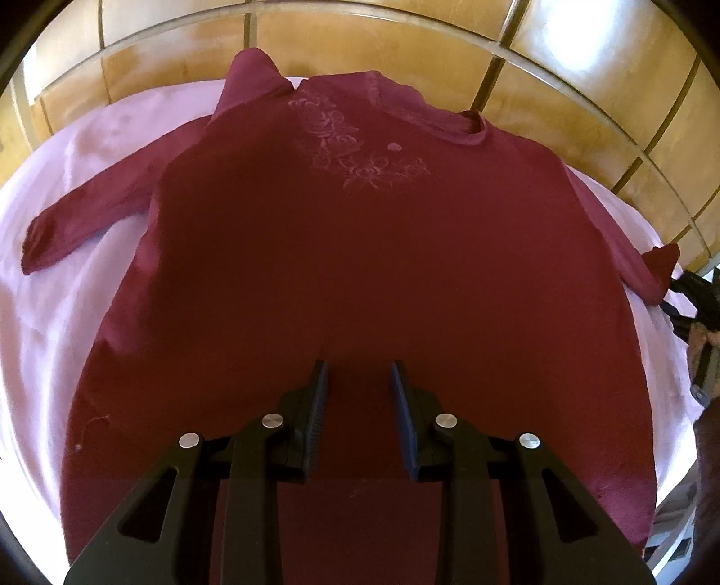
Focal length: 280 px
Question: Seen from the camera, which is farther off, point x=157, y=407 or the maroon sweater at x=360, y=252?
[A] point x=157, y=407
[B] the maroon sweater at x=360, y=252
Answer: [B] the maroon sweater at x=360, y=252

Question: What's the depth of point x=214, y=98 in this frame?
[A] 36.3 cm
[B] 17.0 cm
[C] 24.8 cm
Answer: [C] 24.8 cm

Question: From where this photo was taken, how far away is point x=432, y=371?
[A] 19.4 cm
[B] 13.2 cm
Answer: [B] 13.2 cm

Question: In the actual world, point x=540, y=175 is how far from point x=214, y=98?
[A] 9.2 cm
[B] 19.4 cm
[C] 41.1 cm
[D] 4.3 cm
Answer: [C] 41.1 cm

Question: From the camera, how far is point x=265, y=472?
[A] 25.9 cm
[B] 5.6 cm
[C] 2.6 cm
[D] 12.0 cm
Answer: [B] 5.6 cm

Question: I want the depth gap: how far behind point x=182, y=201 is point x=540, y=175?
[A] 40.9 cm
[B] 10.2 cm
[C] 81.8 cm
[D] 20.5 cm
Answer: [B] 10.2 cm

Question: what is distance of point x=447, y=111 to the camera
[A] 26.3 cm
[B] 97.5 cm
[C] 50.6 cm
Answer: [A] 26.3 cm

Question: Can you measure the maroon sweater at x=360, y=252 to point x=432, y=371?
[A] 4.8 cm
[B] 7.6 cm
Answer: [B] 7.6 cm

